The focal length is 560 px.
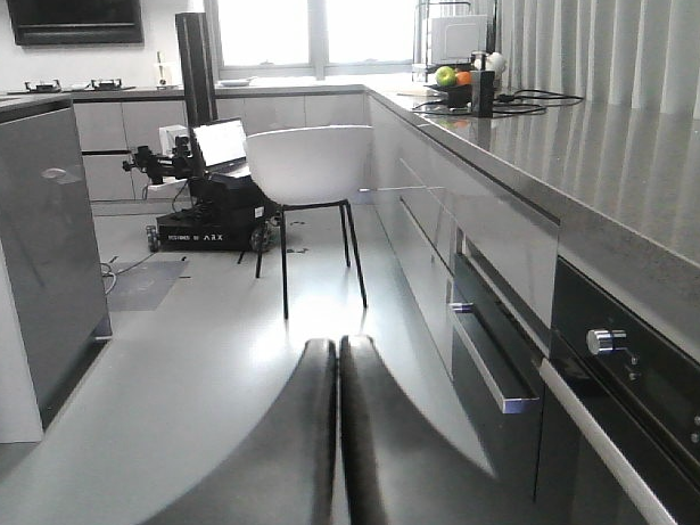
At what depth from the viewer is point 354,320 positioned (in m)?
2.294

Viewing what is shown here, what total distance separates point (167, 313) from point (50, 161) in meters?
0.854

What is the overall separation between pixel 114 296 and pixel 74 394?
31.73 inches

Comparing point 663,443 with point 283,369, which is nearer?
point 663,443

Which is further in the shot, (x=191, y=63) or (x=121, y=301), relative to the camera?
(x=191, y=63)

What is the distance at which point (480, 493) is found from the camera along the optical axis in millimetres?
67

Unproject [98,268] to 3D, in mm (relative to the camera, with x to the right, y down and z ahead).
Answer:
(-956, 21, 2125)

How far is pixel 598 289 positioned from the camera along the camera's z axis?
0.735 m

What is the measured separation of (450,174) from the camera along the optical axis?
148.6 cm

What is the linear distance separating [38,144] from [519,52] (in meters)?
2.070

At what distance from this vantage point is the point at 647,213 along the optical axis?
0.703 m

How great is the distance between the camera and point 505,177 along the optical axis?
1015mm

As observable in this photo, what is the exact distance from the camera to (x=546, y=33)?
231.3 centimetres

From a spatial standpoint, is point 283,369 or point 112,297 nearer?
point 283,369

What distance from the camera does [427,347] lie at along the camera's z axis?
6.804 feet

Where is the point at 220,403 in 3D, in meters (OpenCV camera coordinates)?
(-0.403, 0.437, 1.764)

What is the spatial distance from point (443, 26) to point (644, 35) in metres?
1.481

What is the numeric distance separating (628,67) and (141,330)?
6.481 feet

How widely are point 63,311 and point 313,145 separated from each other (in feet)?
3.462

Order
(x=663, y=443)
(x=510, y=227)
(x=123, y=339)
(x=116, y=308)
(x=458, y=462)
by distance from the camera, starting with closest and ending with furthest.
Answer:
(x=458, y=462), (x=663, y=443), (x=510, y=227), (x=123, y=339), (x=116, y=308)

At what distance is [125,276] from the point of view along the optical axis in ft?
9.186

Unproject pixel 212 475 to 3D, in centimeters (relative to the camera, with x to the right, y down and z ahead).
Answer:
(-1.7, 2.6, 6.9)

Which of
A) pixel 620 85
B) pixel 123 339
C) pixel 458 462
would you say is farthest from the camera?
pixel 123 339
